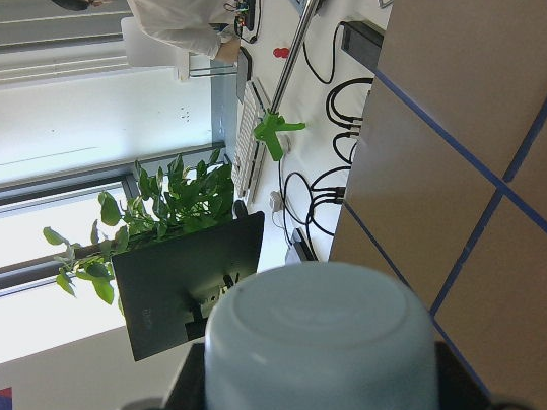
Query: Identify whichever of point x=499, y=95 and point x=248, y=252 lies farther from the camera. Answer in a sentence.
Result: I think point x=248, y=252.
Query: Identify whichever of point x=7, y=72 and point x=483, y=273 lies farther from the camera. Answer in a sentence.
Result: I think point x=7, y=72.
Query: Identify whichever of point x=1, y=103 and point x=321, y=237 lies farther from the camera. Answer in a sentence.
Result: I think point x=1, y=103.
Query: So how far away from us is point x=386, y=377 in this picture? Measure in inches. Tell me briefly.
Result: Roughly 4.2 inches.
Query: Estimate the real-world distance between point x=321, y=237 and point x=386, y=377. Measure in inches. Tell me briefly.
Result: 36.6 inches
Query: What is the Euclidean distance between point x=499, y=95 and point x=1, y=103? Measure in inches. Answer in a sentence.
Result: I'd say 138.4 inches.
